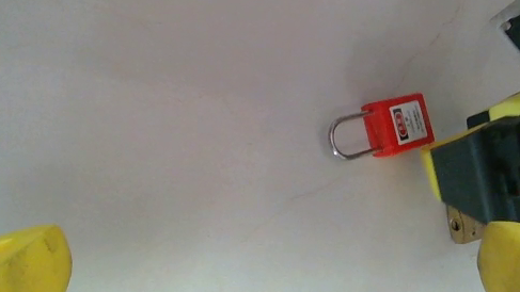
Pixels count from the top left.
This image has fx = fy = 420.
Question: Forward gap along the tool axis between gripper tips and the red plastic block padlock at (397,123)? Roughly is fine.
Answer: About 19 centimeters

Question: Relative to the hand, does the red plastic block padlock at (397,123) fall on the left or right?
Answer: Right

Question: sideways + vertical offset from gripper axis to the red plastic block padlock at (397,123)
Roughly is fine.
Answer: 9 centimeters to the right, 8 centimeters down

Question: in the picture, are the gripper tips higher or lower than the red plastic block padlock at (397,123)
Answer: Lower

